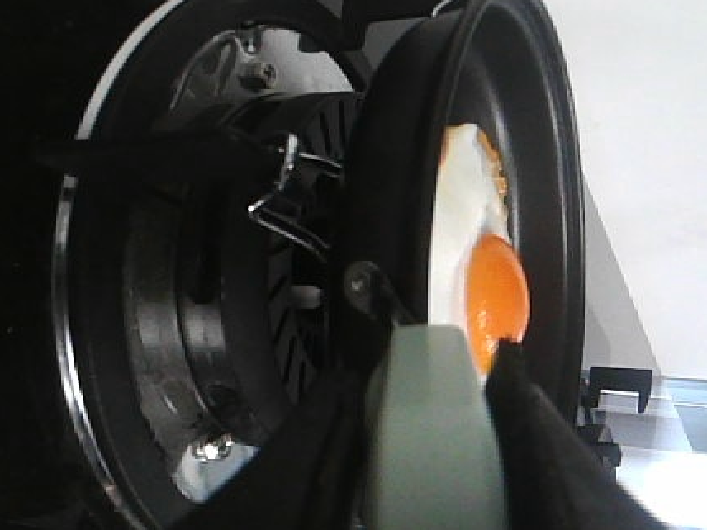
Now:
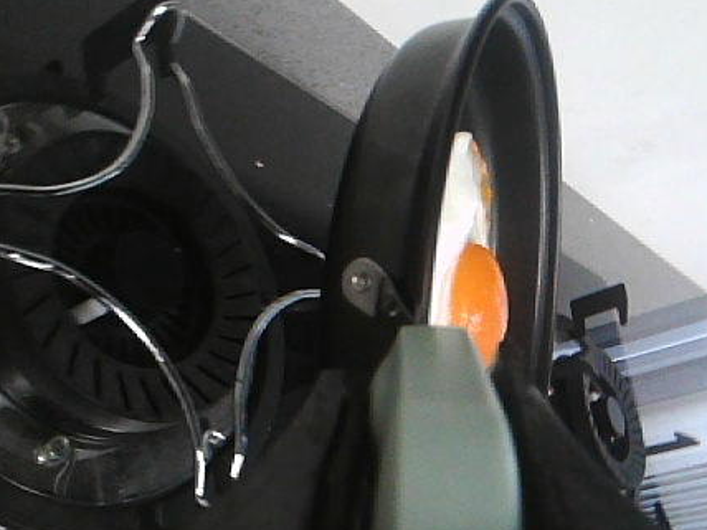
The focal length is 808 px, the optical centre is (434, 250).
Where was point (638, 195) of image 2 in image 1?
[663, 275]
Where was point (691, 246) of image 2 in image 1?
[677, 334]
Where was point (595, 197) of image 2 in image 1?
[622, 257]
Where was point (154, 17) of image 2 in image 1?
out of view
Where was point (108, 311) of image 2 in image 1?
[319, 304]
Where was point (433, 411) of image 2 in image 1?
moved
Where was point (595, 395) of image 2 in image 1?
hidden
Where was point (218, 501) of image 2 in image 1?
on the gripper
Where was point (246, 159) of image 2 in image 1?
hidden
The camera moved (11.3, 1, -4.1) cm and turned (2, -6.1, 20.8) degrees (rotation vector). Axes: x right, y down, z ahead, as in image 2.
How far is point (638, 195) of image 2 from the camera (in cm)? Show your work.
Match in image 1: (663, 275)
Lens distortion: small
Without the rotation = (663, 275) rotated by (-2, 6.1, -20.8) degrees = (756, 202)
Disparity in x = 756 - 638 = 118 px
Pixels from centre = 756 - 434 = 322 px
Depth = (focal length * move right - pixels from centre * move ahead) / disparity = (808 * 11.3 - 322 * (-4.1)) / 118 = (9130.4 - (-1320.2)) / 118 = 10450.6 / 118 = 88.6 cm
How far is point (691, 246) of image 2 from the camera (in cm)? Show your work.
Match in image 1: (677, 334)
Lens distortion: small
Without the rotation = (677, 334) rotated by (-2, 6.1, -20.8) degrees = (793, 254)
Disparity in x = 793 - 691 = 102 px
Pixels from centre = 793 - 434 = 359 px
Depth = (focal length * move right - pixels from centre * move ahead) / disparity = (808 * 11.3 - 359 * (-4.1)) / 102 = (9130.4 - (-1471.9)) / 102 = 10602.3 / 102 = 103.9 cm
